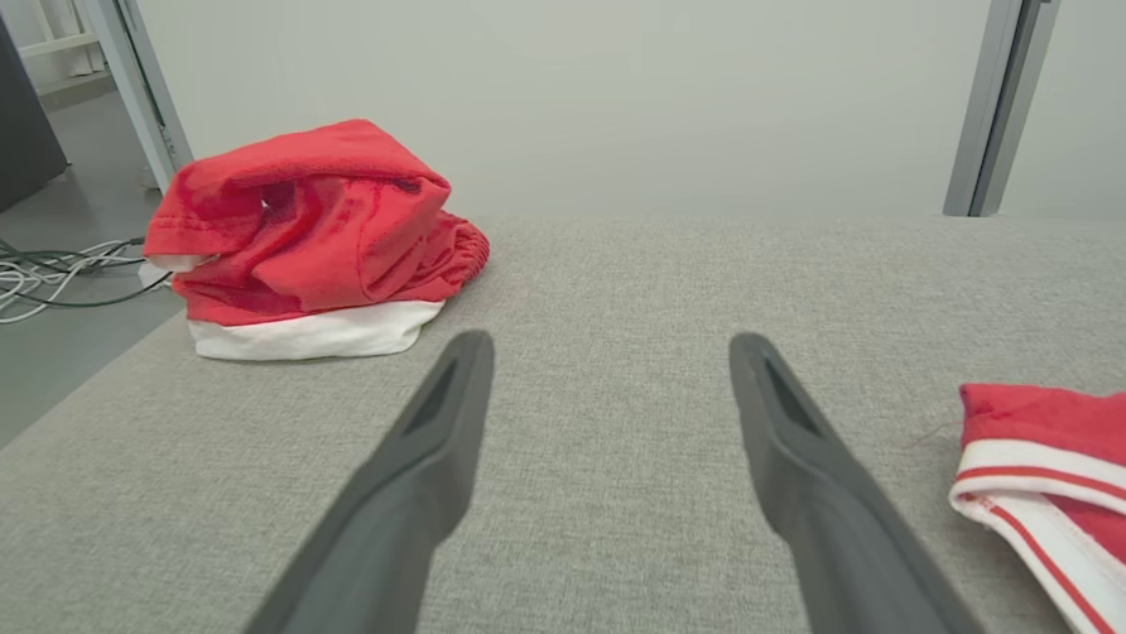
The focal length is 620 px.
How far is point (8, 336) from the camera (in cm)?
107.0
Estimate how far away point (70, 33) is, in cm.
255.2
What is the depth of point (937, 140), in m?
0.676
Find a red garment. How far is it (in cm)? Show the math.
Pixel: (308, 207)
Edges: (147, 241), (442, 204)
Size in pixels = √((442 - 147)² + (241 - 204)²) = 297 px
Real size ≈ 14.4 cm
Distance from the camera = focal length · real size / size in pixels = 620 · 14.4 / 297 = 30.1 cm
